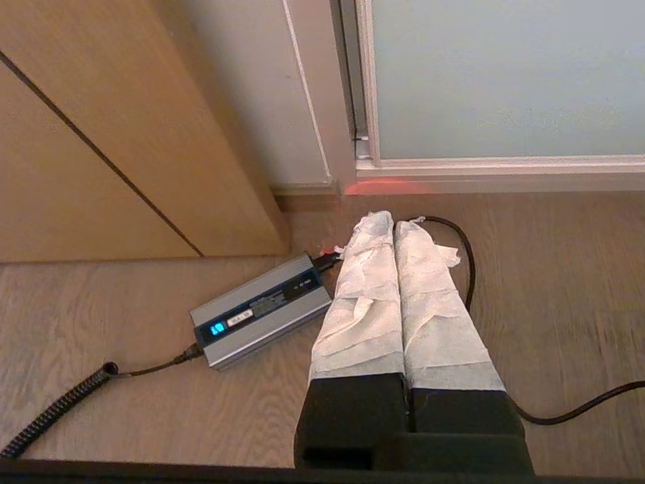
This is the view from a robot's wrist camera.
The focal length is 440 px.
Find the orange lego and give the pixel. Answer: No orange lego in this image.
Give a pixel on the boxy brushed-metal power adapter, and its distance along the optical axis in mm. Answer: (262, 310), 726 millimeters
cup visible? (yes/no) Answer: No.
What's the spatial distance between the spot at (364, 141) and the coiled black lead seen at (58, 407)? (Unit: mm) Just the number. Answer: 690
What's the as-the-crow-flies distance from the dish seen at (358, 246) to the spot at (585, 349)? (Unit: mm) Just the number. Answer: Not in frame.
